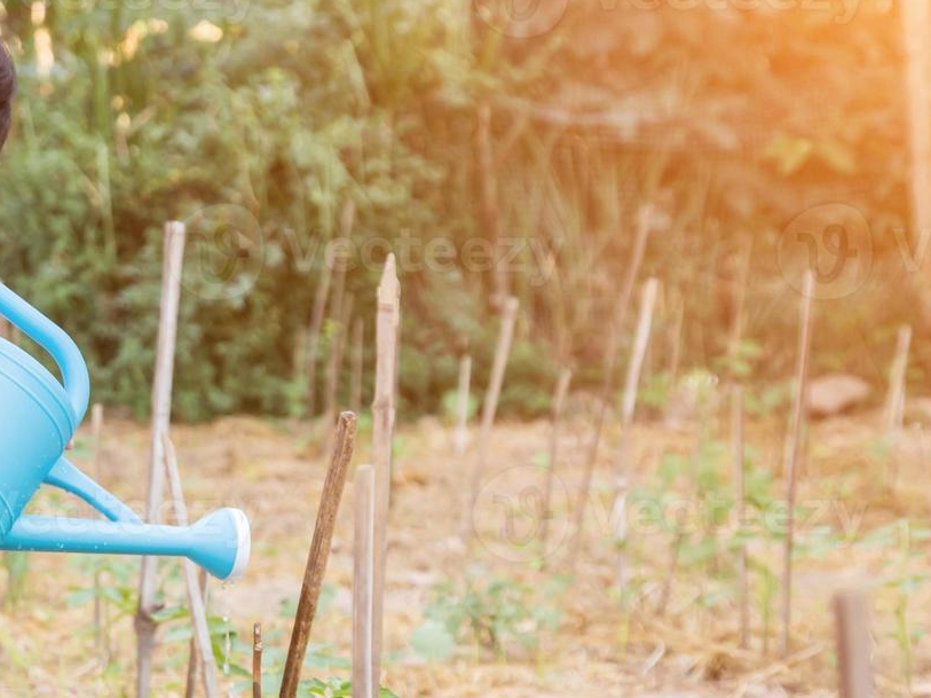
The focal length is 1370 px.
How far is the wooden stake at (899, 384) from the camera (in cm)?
402.5
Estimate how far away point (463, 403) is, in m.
3.407
